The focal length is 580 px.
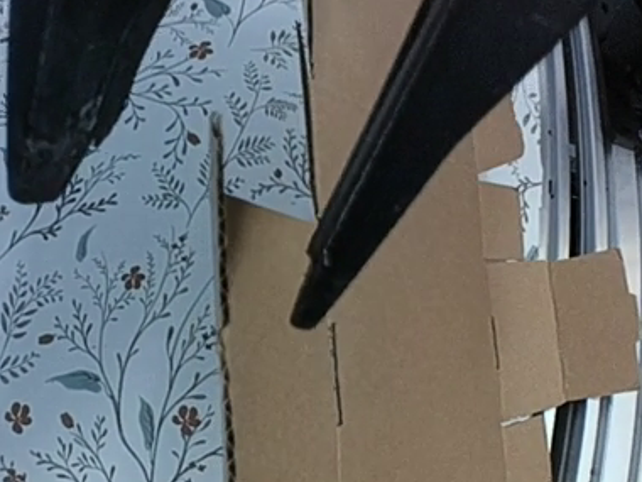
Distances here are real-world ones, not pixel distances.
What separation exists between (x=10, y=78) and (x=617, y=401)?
1.195ft

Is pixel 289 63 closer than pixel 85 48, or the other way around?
pixel 85 48

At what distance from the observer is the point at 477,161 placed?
0.371 m

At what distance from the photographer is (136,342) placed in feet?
1.003

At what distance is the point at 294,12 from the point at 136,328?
0.882ft

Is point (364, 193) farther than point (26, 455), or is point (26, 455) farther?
point (26, 455)

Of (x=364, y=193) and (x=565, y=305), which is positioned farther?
(x=565, y=305)

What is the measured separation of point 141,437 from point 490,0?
285 mm

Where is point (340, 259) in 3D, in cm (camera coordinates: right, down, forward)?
(0.3, 0.2, 7.8)

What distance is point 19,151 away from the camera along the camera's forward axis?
7.3cm

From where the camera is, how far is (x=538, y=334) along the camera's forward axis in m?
0.326

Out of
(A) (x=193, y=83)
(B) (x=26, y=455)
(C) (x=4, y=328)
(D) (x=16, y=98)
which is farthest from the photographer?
(A) (x=193, y=83)

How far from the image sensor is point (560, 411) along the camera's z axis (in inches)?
13.01

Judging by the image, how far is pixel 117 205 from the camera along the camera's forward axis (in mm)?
339

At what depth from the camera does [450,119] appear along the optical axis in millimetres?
65

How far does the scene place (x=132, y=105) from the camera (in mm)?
372

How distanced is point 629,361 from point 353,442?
0.254m

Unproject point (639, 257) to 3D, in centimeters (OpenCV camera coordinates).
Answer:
(22.7, 1.1, 36.8)

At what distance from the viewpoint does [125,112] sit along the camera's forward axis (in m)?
0.369

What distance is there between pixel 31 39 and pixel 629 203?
418 millimetres

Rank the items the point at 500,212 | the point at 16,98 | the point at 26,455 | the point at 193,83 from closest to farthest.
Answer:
the point at 16,98, the point at 26,455, the point at 500,212, the point at 193,83

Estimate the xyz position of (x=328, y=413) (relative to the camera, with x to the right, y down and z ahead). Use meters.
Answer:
(0.003, 0.045, 0.147)

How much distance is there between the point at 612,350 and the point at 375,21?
25.6 centimetres
